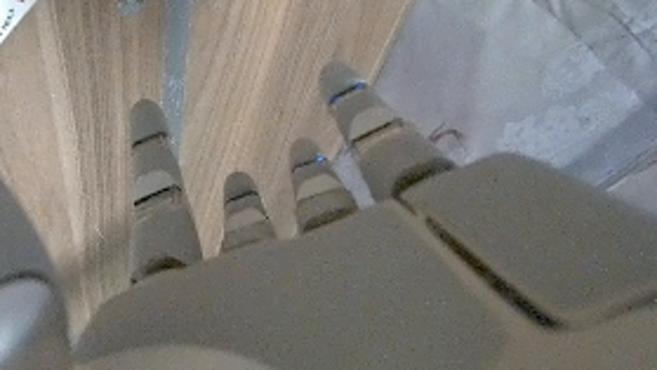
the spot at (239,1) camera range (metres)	0.32
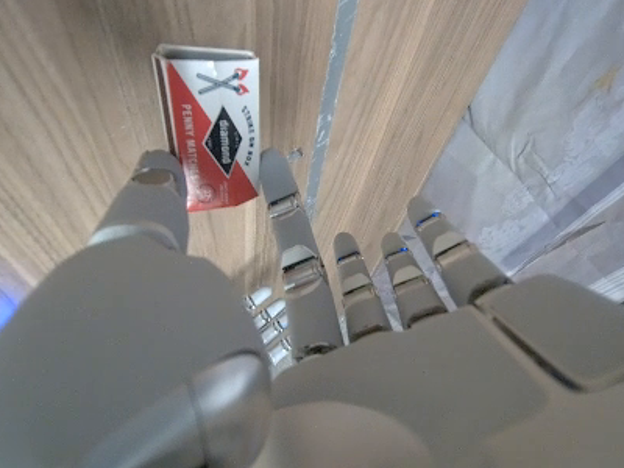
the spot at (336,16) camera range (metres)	0.25
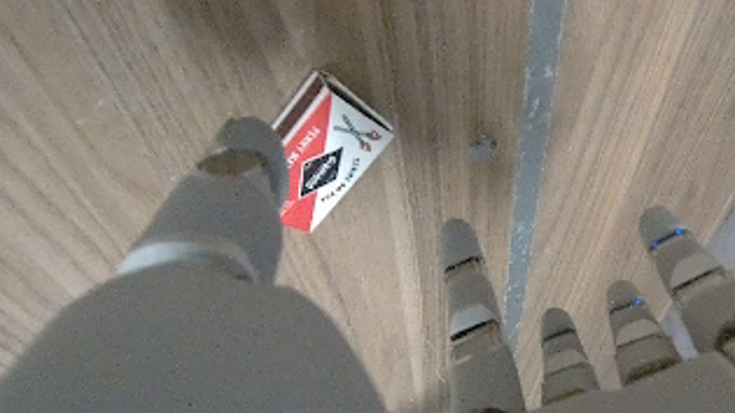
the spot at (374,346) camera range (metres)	0.34
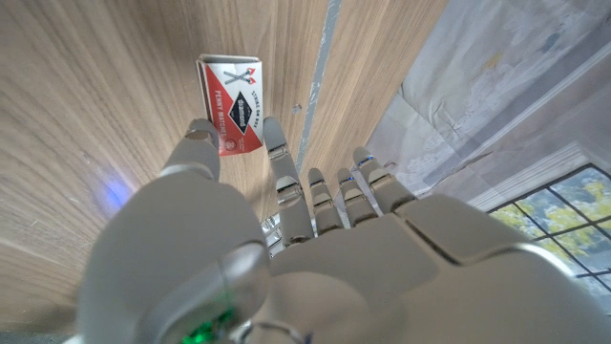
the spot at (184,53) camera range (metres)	0.18
